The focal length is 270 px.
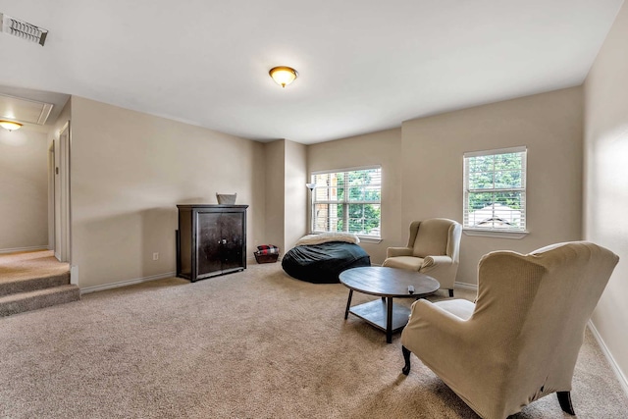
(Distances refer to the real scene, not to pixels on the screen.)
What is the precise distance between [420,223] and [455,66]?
84.0 inches

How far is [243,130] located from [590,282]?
16.5 ft

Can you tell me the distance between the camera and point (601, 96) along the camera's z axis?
2.46 metres

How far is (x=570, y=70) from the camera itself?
113 inches

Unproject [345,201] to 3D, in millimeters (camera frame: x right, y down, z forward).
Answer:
(667, -164, 5742)

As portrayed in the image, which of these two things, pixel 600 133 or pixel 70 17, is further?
pixel 600 133

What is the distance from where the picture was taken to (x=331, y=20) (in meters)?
2.11

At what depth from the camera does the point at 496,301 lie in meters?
1.29

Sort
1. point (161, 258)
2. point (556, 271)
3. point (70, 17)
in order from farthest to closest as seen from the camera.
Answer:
point (161, 258), point (70, 17), point (556, 271)

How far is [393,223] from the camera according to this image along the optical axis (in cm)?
505

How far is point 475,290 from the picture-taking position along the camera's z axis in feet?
12.6

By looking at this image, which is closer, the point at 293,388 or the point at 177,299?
the point at 293,388

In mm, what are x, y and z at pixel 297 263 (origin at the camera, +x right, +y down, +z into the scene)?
(-254, 848, 4312)

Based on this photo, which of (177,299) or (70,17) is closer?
(70,17)

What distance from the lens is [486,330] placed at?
4.42 feet

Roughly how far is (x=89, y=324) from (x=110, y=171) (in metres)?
2.15

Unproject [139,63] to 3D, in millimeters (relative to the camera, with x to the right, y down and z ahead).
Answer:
(-1742, -1462, 2744)

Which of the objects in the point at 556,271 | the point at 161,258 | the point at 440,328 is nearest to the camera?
the point at 556,271

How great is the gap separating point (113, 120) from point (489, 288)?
4816mm

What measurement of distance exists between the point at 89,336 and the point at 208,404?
1652mm

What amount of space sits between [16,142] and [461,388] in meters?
7.50

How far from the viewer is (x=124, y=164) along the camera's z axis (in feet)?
13.2

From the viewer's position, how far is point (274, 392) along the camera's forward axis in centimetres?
174
